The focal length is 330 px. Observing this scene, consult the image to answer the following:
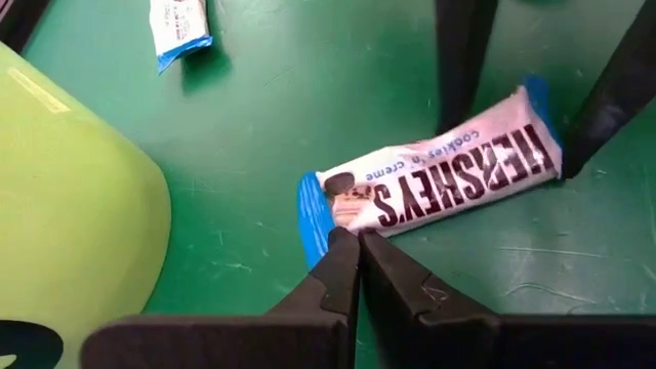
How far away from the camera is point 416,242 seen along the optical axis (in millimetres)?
96

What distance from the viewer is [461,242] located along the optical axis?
91 millimetres

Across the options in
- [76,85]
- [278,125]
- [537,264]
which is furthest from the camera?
[76,85]

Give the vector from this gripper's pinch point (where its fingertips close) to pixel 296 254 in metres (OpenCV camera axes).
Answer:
(-0.021, 0.002, -0.006)

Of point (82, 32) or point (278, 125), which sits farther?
point (82, 32)

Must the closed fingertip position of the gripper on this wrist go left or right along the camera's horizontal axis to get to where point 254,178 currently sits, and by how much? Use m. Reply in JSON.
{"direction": "left", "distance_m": 0.037}

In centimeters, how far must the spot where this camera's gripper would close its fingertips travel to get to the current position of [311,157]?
3.4

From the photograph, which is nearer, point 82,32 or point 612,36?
point 612,36

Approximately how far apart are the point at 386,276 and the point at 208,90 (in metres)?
0.111

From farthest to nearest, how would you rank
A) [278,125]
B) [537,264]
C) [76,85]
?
[76,85] → [278,125] → [537,264]

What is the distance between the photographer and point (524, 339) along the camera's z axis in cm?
3.5

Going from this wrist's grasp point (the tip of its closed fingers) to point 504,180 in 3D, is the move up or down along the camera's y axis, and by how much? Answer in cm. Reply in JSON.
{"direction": "up", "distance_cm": 2.1}

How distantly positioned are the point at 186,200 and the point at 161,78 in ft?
0.224

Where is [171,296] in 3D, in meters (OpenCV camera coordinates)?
(-0.056, 0.038, 0.115)

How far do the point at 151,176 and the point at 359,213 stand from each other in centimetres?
8.9

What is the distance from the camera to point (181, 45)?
0.150 m

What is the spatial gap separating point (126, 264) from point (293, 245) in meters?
0.067

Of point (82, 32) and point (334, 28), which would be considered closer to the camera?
point (334, 28)

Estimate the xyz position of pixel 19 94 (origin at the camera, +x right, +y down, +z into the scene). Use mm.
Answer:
(-90, -27, 95)

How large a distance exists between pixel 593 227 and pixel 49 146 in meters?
0.152

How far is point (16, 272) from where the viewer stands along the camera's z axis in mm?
92

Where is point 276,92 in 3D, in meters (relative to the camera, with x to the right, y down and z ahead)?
(-0.021, -0.037, 0.128)

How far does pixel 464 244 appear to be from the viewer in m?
0.091

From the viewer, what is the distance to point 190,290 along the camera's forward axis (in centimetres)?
11.3

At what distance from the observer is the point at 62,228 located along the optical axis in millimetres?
101

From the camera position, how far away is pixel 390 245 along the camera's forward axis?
92mm
